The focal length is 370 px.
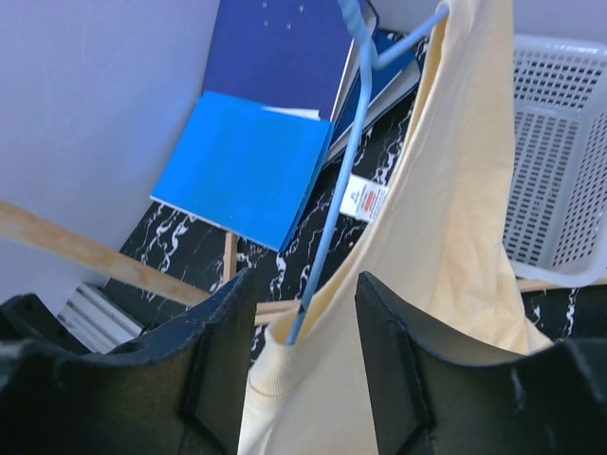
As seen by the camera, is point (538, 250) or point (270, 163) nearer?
point (538, 250)

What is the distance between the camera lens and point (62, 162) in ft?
1.97

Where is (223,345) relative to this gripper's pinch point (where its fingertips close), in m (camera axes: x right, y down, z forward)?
(-0.020, 0.010, -0.055)

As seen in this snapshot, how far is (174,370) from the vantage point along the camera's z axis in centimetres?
6.1

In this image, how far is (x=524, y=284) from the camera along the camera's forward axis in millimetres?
486

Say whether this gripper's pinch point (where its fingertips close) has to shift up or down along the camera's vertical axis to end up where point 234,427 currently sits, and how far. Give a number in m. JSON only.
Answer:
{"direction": "down", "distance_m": 0.039}

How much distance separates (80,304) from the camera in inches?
27.83

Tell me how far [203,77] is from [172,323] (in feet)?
2.57

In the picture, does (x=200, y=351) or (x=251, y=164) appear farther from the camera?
(x=251, y=164)

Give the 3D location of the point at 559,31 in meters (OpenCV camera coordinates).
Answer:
(0.402, -0.319, 0.587)

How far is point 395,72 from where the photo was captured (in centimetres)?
62.7

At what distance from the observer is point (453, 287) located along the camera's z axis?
0.46 metres

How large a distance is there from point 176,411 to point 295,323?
102mm

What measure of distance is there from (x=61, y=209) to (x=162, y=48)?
33.7cm

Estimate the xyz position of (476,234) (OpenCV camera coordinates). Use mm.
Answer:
(189, 3, 414)

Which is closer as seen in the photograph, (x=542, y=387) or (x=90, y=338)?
(x=542, y=387)

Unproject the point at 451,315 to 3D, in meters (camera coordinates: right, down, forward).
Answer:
(0.184, 0.106, 0.470)

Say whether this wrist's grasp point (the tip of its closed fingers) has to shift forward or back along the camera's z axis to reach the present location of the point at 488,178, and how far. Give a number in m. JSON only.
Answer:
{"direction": "forward", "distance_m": 0.229}

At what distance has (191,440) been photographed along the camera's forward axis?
0.238ft

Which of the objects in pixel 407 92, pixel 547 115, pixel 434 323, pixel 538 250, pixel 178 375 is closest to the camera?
pixel 178 375

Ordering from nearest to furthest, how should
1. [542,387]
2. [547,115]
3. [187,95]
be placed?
1. [542,387]
2. [547,115]
3. [187,95]

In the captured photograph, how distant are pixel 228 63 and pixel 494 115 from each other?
564 millimetres

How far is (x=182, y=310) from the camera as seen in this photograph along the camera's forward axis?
647 mm

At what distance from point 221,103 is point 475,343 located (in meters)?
0.75

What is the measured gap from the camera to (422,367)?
6.6cm

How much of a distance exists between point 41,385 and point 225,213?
65.0 cm

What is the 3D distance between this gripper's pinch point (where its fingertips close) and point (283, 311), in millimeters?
440
